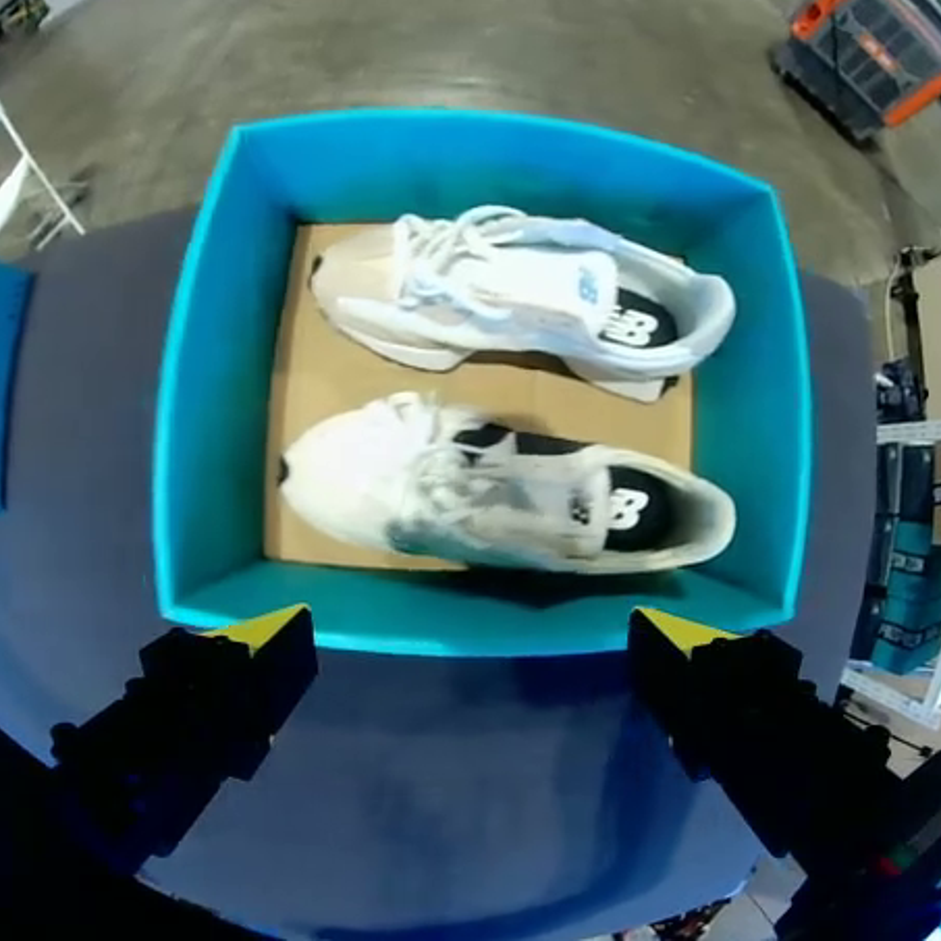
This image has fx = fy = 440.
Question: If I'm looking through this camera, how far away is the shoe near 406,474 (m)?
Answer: 0.245m.

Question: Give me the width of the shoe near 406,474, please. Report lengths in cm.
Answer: 8.0cm.

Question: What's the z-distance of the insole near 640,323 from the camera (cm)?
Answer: 30.0cm.

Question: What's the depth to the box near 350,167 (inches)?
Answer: 9.7in.

